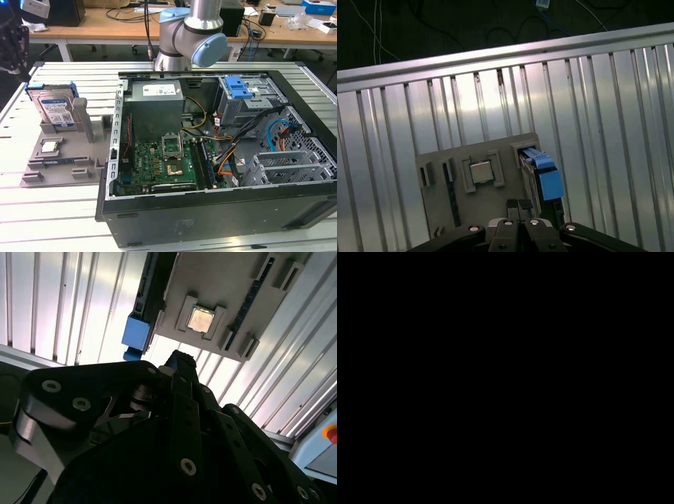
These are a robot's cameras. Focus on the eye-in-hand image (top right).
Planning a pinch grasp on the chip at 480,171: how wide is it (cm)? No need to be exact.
roughly 3 centimetres
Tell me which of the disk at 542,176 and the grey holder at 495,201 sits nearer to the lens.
the disk
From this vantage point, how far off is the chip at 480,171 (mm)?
roughly 336 millimetres
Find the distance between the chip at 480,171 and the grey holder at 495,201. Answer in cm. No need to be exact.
roughly 6 centimetres
